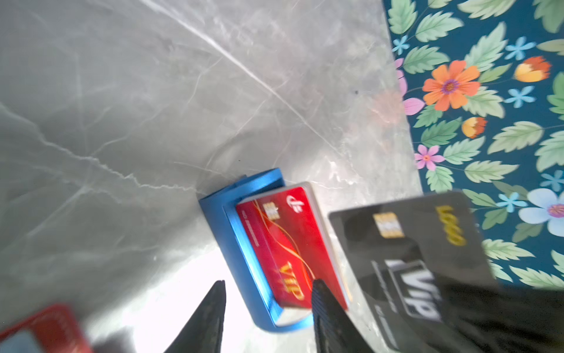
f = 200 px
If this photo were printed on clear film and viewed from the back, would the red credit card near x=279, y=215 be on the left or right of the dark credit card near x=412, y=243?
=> Right.
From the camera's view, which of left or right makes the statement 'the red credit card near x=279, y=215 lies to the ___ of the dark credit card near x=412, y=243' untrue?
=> Right.
